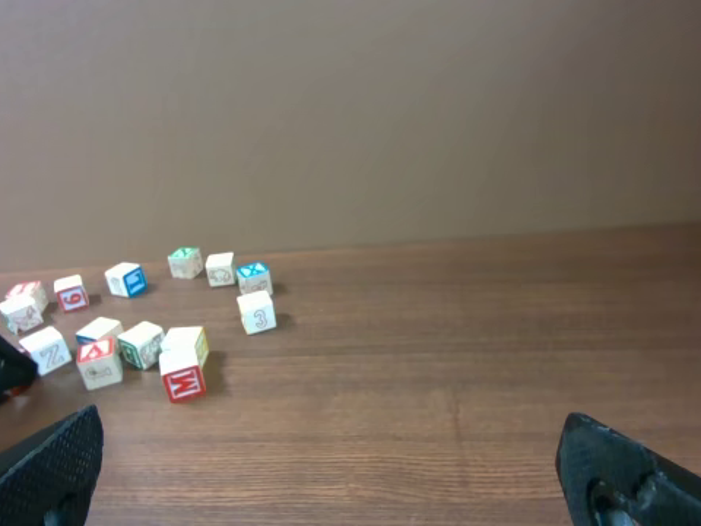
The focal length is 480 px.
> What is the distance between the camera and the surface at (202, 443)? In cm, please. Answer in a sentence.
That's 34 cm.
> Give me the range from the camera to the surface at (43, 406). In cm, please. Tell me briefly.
Close to 38 cm.
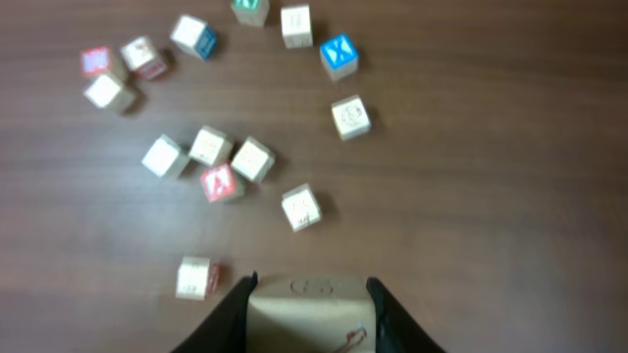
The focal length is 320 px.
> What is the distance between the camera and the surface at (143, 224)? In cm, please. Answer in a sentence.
That's 36 cm.
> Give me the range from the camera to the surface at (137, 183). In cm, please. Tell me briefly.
Close to 36 cm.
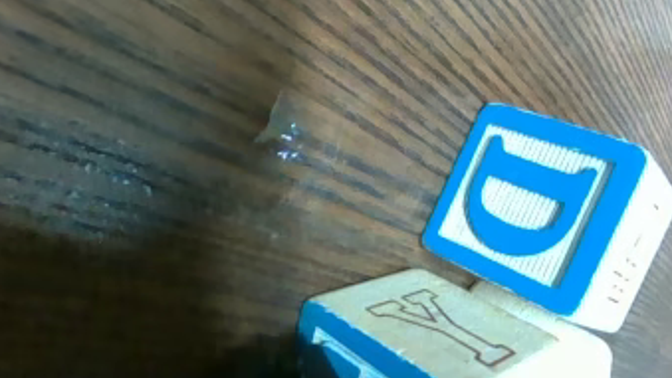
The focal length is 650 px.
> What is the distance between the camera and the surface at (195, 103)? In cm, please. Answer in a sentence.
That's 7 cm.
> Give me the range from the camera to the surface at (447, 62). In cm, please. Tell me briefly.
Close to 11 cm.
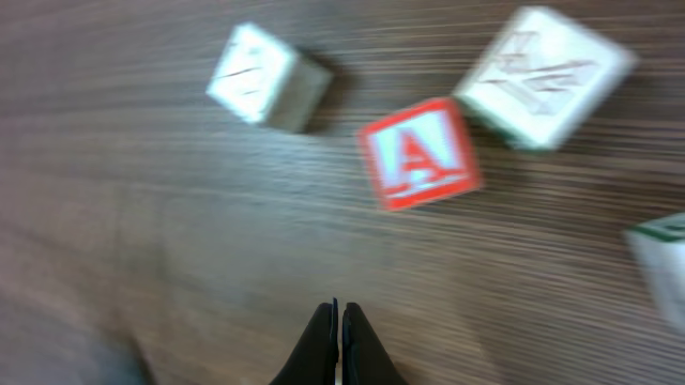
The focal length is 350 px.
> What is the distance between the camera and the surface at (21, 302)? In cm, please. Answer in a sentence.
That's 26 cm.
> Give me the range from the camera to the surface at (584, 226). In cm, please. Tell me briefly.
Close to 12 cm.
